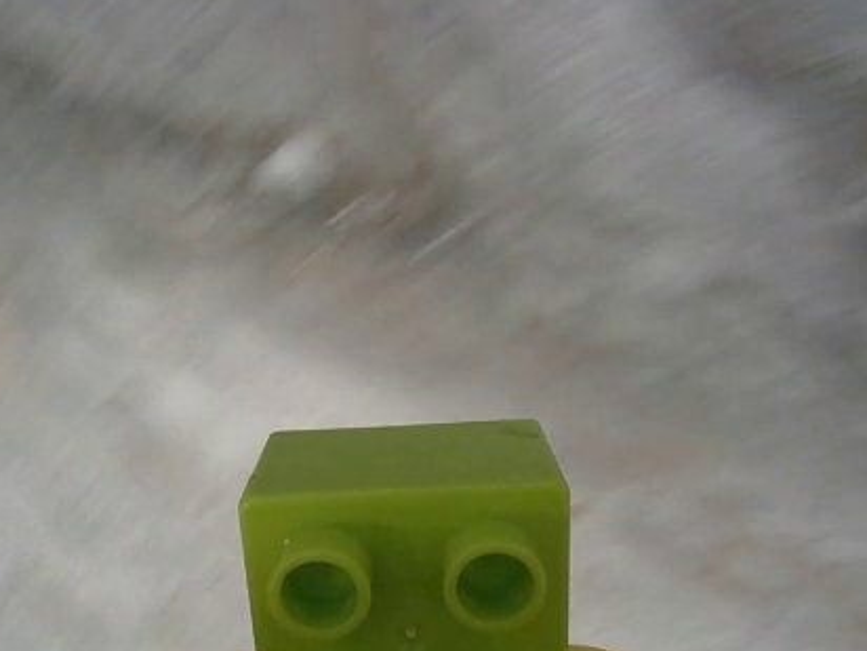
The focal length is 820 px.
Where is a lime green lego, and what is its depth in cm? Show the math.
Location: (407, 546)
Edges: (250, 606), (568, 593)
Apparent span = sqrt((568 - 250)^2 + (606 - 593)^2) = 318 px
Actual span ≈ 3.2 cm
Distance = focal length * actual span / apparent span = 820 * 3.2 / 318 = 8.3 cm
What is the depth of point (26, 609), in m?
0.273
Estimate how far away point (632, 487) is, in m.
0.263
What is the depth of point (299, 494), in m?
0.081
